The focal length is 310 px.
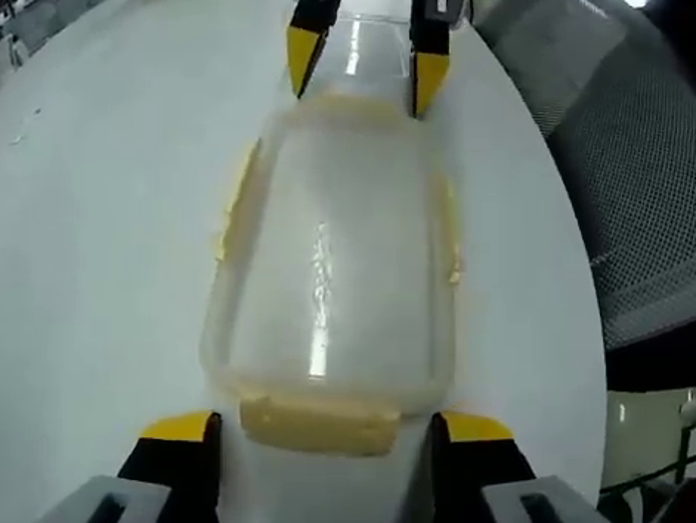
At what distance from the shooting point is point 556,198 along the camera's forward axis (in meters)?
0.18

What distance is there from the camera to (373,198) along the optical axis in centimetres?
17.0

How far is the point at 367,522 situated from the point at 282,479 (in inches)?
1.66

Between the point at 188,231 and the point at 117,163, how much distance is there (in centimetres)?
10.9

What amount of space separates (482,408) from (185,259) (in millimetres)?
167

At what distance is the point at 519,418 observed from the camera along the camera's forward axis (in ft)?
0.40

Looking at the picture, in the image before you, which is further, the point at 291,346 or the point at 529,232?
the point at 529,232

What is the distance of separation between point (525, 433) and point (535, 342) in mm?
48

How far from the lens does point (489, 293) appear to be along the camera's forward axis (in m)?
0.15

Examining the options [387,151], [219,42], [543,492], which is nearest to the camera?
[543,492]

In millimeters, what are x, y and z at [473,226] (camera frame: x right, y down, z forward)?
(71, -20, 166)

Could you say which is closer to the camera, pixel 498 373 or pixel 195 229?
pixel 498 373

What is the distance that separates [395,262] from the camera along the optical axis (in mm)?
153

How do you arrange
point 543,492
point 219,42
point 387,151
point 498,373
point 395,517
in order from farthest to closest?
point 219,42 > point 387,151 > point 498,373 > point 395,517 > point 543,492

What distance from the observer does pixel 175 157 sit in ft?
0.60

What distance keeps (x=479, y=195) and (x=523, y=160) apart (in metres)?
0.06

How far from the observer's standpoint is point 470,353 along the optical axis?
0.446ft

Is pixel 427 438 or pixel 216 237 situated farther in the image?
pixel 216 237

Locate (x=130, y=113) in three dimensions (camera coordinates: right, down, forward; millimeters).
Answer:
(-198, -138, 213)

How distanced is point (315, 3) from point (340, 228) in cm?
14.5

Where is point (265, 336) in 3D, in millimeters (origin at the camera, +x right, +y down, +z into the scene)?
(-37, 33, 135)

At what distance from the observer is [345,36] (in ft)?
0.88

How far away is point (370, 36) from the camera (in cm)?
27.1
